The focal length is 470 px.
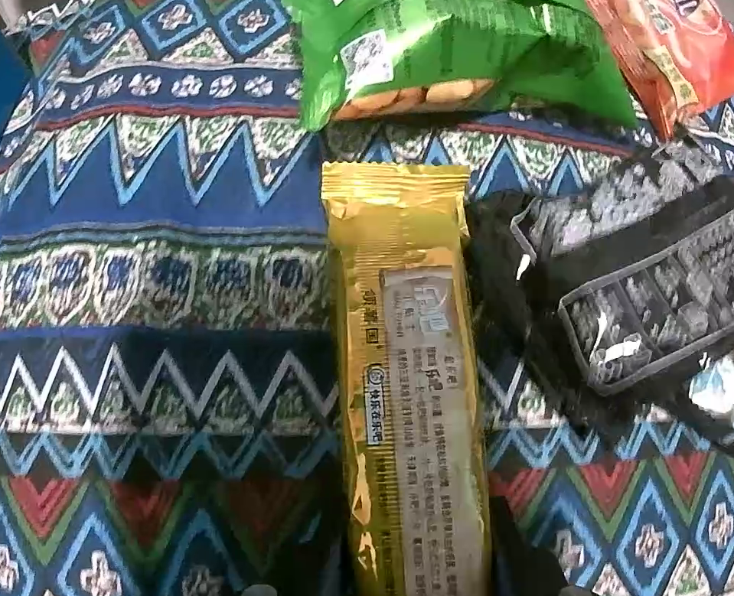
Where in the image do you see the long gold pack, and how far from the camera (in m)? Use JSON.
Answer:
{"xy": [409, 408], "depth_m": 0.097}

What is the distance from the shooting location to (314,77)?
117mm

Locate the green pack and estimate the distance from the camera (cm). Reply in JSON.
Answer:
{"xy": [455, 48], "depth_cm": 12.0}

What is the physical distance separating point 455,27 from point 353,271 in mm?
77

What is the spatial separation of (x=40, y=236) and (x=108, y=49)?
87mm

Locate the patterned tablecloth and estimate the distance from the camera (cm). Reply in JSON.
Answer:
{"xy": [125, 270], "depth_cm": 12.7}

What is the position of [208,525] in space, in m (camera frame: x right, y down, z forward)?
(-0.044, 0.058, 0.109)

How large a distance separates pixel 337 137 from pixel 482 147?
51mm

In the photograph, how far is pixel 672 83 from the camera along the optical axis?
15.4 centimetres

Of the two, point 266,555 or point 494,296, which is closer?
point 266,555

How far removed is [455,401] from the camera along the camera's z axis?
9.7 centimetres

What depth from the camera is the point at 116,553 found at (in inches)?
3.95

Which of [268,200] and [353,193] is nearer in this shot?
[353,193]

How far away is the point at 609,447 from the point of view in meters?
0.130

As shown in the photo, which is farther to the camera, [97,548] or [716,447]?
[716,447]

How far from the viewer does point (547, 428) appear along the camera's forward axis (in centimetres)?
13.1

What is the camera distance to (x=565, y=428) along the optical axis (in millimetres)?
131

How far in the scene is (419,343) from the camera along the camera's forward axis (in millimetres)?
102

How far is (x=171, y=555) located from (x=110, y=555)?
1.9 centimetres

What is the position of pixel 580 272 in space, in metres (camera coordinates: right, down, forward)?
(0.060, -0.009, 0.124)
